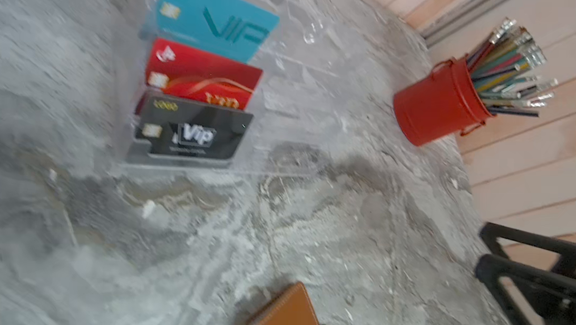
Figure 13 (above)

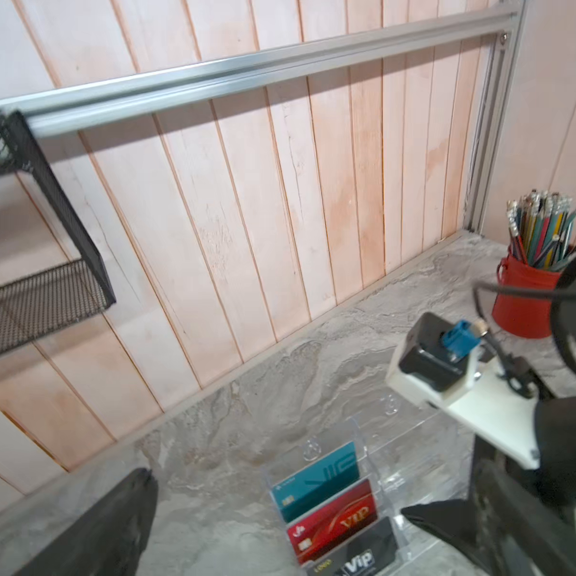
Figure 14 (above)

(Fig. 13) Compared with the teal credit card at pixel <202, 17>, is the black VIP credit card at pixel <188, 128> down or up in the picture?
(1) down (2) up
(1) down

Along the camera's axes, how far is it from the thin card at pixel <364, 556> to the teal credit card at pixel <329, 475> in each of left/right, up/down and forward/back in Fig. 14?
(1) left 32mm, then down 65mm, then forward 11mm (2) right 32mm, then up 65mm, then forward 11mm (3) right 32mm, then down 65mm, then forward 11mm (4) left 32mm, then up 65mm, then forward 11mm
(4) left 32mm, then up 65mm, then forward 11mm

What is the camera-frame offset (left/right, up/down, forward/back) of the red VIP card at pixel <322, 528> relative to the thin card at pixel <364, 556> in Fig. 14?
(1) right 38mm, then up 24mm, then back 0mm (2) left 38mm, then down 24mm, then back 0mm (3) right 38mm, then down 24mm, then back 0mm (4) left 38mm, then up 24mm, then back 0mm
(4) left 38mm, then up 24mm, then back 0mm

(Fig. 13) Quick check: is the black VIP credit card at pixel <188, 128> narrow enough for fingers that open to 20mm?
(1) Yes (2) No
(2) No

